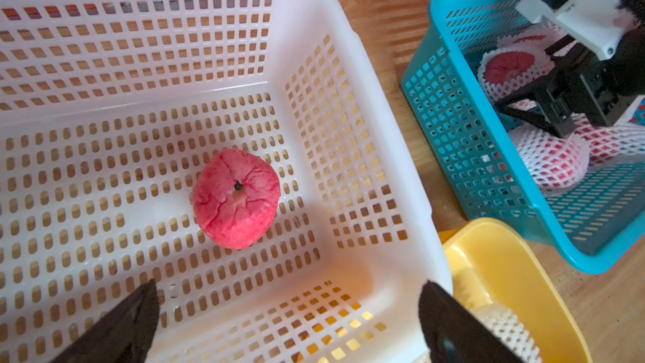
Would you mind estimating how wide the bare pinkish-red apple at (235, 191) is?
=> Approx. 6.1 centimeters.
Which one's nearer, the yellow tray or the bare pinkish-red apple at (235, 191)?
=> The bare pinkish-red apple.
